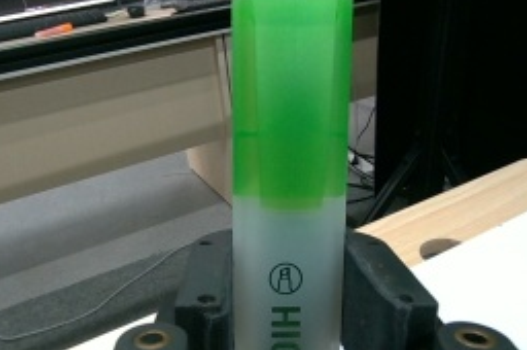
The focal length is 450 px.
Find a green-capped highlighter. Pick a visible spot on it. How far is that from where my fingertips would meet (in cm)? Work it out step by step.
Where the fingertips would meet: pixel (287, 266), depth ≈ 11.4 cm
Green-capped highlighter: pixel (289, 25), depth ≈ 7.7 cm
Forward = object depth − fingertip depth = 7.7 − 11.4 = -3.7 cm
Right of the fingertips ≈ -0.3 cm
Down from the fingertips ≈ -4.4 cm
Distance = √(forward² + right² + down²) = √((-3.7)² + (-0.3)² + (-4.4)²) = 5.8 cm
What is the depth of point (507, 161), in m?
1.268
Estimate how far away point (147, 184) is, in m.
2.273
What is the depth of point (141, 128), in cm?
152.9
